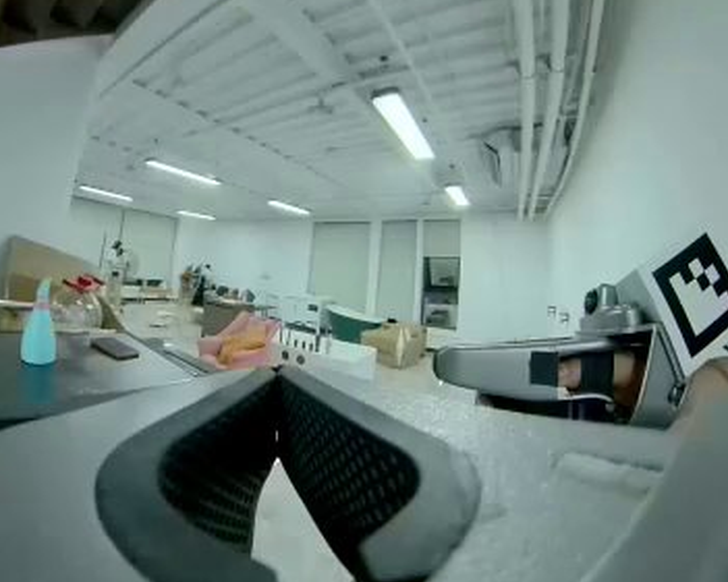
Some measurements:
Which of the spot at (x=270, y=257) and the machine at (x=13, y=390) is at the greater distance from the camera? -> The spot at (x=270, y=257).
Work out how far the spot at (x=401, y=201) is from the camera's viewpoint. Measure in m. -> About 5.550 m.
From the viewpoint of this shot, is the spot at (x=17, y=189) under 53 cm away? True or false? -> False.
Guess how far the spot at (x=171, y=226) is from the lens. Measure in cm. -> About 559.2 cm.
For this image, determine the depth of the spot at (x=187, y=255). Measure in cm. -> About 594.8 cm.
